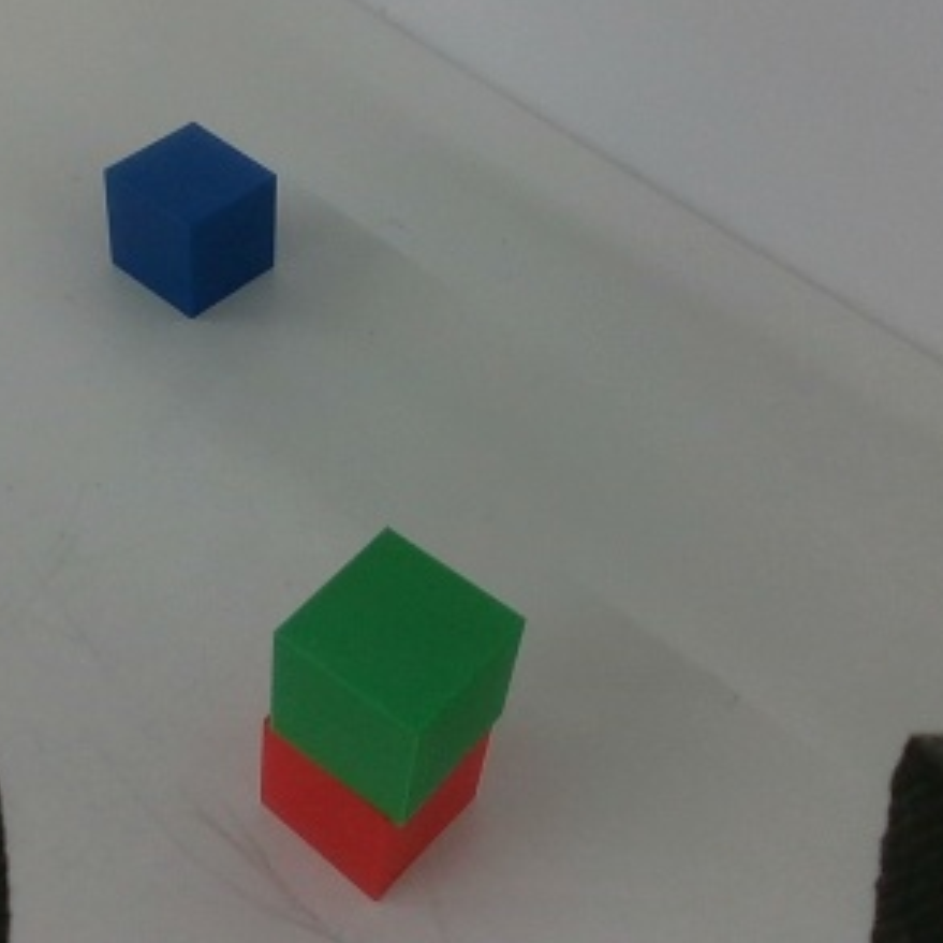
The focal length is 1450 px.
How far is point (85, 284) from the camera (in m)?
0.621
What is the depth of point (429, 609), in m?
0.390
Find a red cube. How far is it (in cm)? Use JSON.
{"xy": [358, 812], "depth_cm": 41.7}
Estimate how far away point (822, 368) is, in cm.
62.6
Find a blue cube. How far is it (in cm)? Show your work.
Location: (188, 214)
Edges: (152, 145), (235, 291)
Span in pixels = √((235 - 152)² + (291 - 145)²) = 168 px
Real span ≈ 6.9 cm
Distance from the camera = focal length · real span / span in pixels = 1450 · 6.9 / 168 = 59.6 cm
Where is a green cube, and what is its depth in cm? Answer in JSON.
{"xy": [397, 654], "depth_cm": 38.1}
